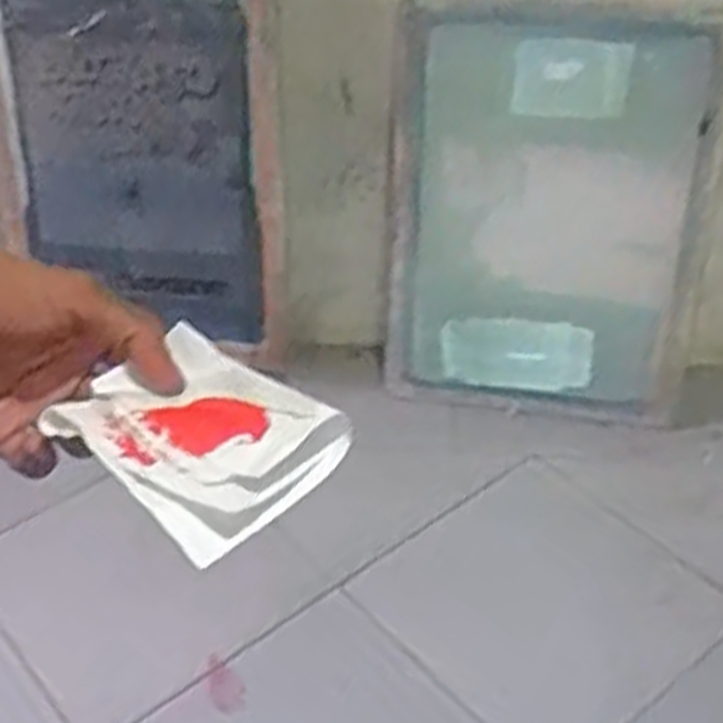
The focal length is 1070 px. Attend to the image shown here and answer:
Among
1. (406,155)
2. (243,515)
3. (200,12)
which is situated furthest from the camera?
(406,155)

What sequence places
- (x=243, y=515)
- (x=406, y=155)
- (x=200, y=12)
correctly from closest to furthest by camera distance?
(x=243, y=515) → (x=200, y=12) → (x=406, y=155)

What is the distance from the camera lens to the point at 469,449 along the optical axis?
1.685 m

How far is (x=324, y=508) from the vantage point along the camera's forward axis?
1.562 metres

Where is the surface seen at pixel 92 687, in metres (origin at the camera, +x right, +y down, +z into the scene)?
(-0.355, 0.430, 1.429)

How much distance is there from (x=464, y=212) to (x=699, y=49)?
403mm

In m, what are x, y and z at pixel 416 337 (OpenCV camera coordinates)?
(0.085, -0.038, 1.674)

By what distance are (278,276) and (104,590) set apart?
1.720ft

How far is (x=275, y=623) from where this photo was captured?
1497 mm

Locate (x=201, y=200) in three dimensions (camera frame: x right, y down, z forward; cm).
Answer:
(-23.9, -24.2, 159.9)

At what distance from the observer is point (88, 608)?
4.994 feet

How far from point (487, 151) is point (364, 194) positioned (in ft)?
0.707

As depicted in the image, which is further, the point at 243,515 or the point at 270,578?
the point at 270,578

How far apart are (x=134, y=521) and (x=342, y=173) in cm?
61.1

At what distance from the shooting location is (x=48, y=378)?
0.475 m

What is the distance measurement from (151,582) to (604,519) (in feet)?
2.217

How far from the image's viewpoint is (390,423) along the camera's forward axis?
1.673m

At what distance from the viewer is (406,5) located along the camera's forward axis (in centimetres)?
146.4

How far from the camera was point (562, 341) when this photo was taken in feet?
5.603

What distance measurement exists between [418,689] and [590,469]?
486 mm

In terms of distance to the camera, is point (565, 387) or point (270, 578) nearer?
point (270, 578)

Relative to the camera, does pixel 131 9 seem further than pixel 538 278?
No

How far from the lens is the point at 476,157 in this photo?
5.063ft
